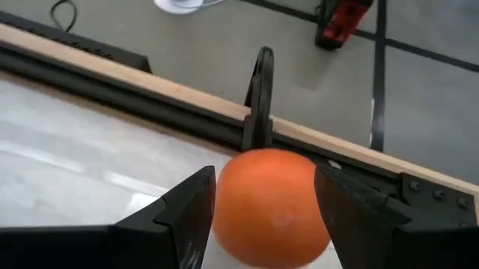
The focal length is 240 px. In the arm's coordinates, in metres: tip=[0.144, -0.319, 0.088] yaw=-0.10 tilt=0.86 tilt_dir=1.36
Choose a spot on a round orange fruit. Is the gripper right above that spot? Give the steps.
Round orange fruit: at (270, 202)
Where the gripper would land: (255, 193)
Offset right in the picture ≈ 0.007 m
Offset up in the picture ≈ -0.004 m
Picture right, in the arm's axes = (cos(yaw), sin(yaw)) = (cos(-0.10), sin(-0.10)) = (0.995, -0.100)
Picture up, in the arm's axes = (-sin(yaw), cos(yaw)) = (0.100, 0.995)
Move = offset right × picture right + offset up × picture up = 0.007 × (0.995, -0.100) + (-0.004) × (0.100, 0.995) = (0.007, -0.005) m
Target = tip + move = (0.144, -0.319) + (0.007, -0.005) = (0.151, -0.324) m
Distance to move = √(0.007² + (-0.005)²) = 0.009 m
Lined up (within 0.02 m)? 0.009 < 0.02, so yes
